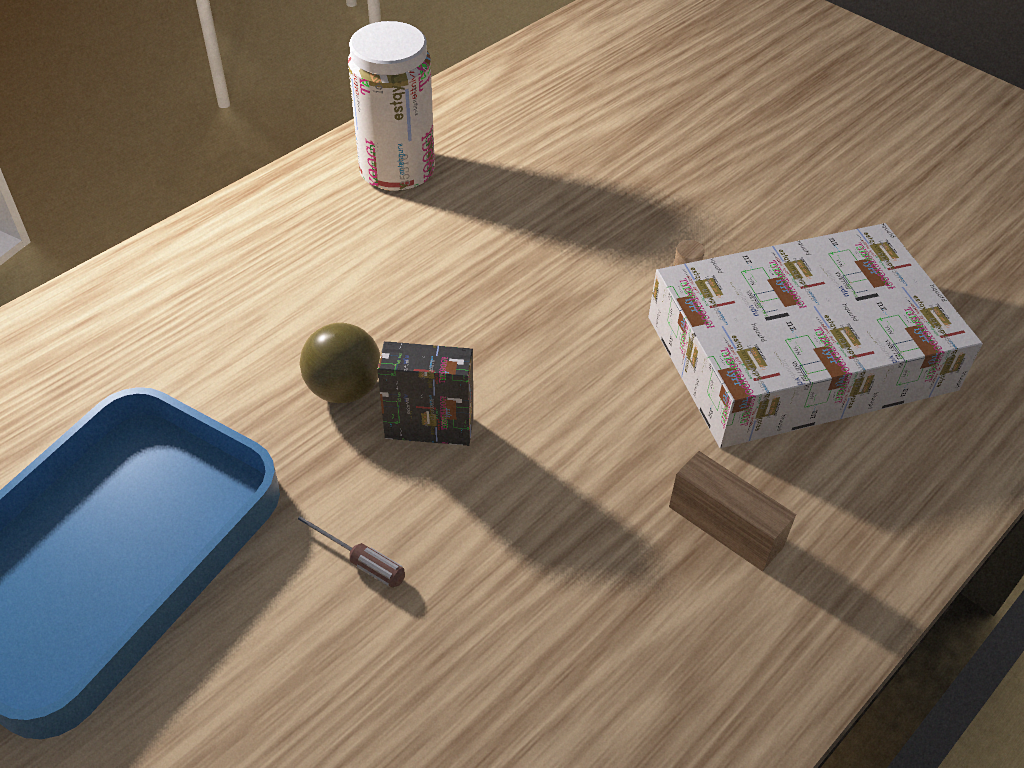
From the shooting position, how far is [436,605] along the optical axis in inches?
31.13

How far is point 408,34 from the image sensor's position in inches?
39.96

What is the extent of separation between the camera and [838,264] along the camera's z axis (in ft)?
3.12

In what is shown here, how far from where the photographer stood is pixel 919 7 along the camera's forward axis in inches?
50.32

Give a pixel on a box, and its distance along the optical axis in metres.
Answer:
[426, 392], 0.841 metres

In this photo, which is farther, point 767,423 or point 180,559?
point 767,423

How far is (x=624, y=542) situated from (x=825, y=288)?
291 mm

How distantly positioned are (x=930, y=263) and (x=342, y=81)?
1942mm

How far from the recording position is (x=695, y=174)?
3.698 feet

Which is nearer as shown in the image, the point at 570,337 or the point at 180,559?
the point at 180,559

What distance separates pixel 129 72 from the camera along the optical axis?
106.05 inches

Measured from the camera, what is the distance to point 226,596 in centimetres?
79.2

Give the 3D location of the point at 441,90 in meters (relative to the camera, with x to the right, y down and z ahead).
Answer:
(-0.079, -0.328, 1.216)

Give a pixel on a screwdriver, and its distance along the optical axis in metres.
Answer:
(368, 560), 0.795 metres

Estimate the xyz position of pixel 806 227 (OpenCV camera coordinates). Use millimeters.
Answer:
(291, -155, 1076)

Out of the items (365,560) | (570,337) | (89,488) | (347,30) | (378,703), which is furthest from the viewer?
(347,30)

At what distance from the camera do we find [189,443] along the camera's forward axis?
0.88 metres

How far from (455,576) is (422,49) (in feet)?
1.61

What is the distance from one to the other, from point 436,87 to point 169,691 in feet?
2.42
